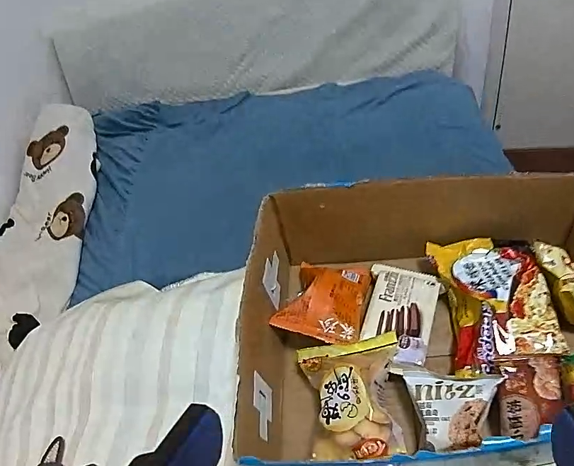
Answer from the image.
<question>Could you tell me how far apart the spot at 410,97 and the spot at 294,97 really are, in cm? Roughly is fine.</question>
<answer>40</answer>
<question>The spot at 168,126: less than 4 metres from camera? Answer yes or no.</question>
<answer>yes</answer>
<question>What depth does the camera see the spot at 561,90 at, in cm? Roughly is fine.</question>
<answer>162</answer>
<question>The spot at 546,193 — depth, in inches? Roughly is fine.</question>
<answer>15</answer>
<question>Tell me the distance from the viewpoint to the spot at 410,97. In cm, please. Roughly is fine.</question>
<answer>136</answer>
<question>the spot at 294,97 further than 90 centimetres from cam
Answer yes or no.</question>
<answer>yes</answer>
